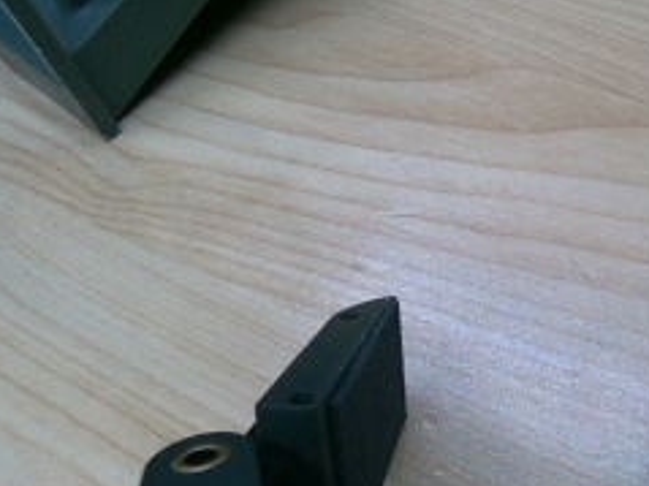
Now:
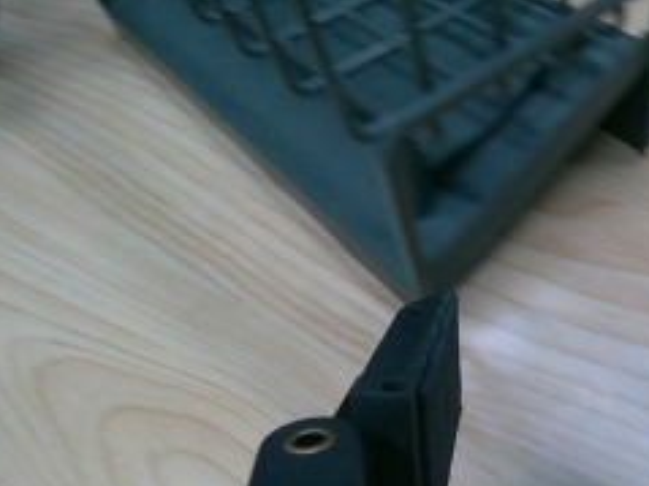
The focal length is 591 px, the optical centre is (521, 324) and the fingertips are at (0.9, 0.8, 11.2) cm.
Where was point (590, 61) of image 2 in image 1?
out of view
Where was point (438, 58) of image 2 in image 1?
out of view
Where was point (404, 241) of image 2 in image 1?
[30, 35]
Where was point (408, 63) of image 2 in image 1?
out of view
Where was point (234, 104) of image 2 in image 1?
out of view
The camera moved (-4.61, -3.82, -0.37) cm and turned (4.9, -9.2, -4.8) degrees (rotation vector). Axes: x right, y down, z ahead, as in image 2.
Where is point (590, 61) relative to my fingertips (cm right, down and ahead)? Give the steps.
In image 1: out of view, so can't triangulate
Depth: about 16.4 cm
Right of the camera = (x - centre x) * depth / focal length = (590 - 521) * 16.4 / 591 = 1.9 cm
Down from the camera = (y - centre y) * depth / focal length = (61 - 324) * 16.4 / 591 = -7.3 cm
From the fingertips = (right, down, depth) - fingertips = (1.9, -7.3, 16.4) - (0.9, 0.8, 11.2) = (1.0, -8.1, 5.2) cm
Between the fingers? no
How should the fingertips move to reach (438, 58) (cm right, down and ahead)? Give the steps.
In image 1: out of view, so can't triangulate
Depth: about 17.8 cm
Right of the camera = (x - centre x) * depth / focal length = (438 - 521) * 17.8 / 591 = -2.5 cm
Down from the camera = (y - centre y) * depth / focal length = (58 - 324) * 17.8 / 591 = -8.0 cm
From the fingertips = (right, down, depth) - fingertips = (-2.5, -8.0, 17.8) - (0.9, 0.8, 11.2) = (-3.4, -8.8, 6.6) cm
Between the fingers? no
